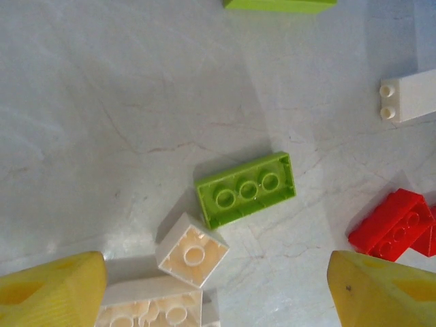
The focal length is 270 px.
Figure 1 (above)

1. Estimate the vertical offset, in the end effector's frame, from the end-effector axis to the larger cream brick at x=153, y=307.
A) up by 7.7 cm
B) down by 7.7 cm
B
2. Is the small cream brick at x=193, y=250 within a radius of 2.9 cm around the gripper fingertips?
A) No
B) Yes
A
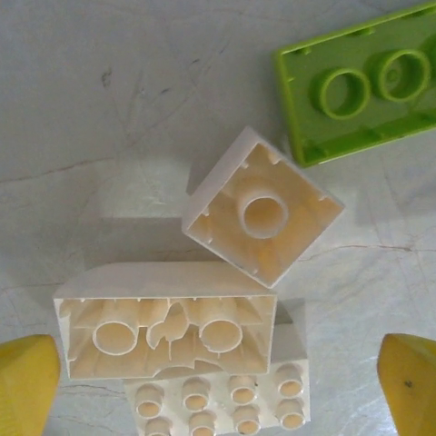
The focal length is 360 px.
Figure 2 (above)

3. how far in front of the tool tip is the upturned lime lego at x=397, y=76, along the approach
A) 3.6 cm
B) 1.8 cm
A
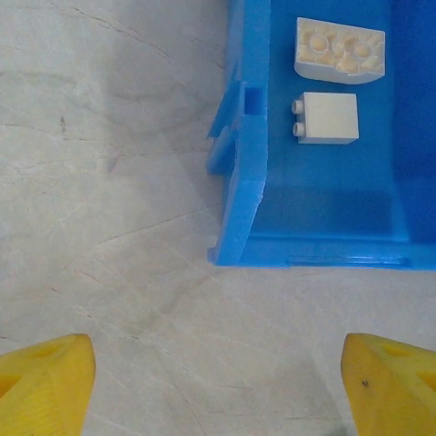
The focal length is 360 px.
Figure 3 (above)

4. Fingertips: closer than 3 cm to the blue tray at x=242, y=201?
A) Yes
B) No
B
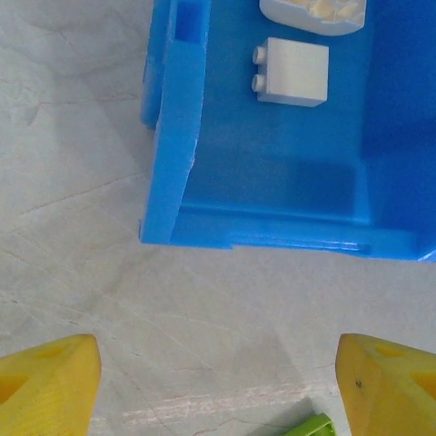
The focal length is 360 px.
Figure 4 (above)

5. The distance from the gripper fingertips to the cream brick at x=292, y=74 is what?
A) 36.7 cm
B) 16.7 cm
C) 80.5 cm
B
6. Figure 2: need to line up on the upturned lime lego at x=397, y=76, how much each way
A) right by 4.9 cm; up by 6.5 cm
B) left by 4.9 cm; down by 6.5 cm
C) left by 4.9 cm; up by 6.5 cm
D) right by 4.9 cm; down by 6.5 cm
A
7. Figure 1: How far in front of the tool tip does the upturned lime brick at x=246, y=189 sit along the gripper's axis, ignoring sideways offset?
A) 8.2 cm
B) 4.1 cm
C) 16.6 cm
A
